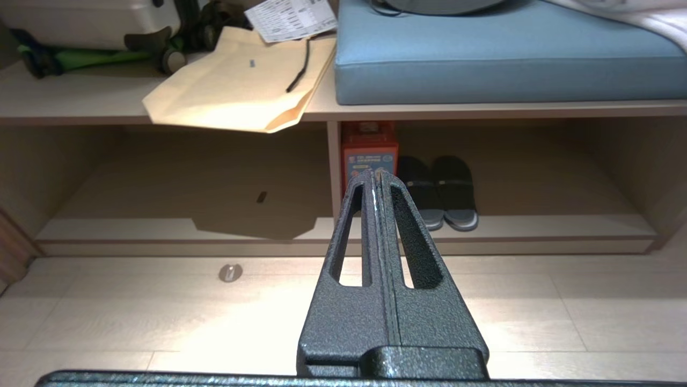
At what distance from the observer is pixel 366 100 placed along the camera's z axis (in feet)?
2.10

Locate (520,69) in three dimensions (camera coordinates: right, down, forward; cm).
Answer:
(30.4, -22.0, 60.6)

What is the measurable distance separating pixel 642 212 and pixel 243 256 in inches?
40.97

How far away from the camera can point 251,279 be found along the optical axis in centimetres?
87.3

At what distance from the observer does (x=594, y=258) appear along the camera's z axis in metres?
0.90

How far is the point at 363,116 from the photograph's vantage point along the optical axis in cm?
64.5

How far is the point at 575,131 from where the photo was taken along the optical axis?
115.7 cm

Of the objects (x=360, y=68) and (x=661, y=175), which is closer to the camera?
(x=360, y=68)

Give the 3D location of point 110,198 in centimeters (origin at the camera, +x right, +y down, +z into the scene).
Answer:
(-67.0, 0.9, 99.0)

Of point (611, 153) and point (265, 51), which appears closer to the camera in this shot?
point (265, 51)

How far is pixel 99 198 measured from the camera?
0.99 metres

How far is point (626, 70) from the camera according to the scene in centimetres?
60.8

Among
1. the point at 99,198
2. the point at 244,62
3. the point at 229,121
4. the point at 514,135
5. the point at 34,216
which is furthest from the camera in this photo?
the point at 514,135

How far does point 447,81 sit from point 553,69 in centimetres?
18.1

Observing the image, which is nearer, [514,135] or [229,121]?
[229,121]

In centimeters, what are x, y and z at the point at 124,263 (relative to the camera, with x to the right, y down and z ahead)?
(-58.3, 17.8, 91.6)

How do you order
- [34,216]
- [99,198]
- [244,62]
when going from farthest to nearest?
[99,198] > [34,216] > [244,62]

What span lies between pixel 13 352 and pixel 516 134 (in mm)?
1458

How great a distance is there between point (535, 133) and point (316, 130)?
730 millimetres

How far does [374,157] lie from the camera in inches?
33.05

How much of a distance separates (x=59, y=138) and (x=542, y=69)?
3.900 feet

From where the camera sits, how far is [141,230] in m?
0.91

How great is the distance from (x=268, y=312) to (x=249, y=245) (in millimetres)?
175
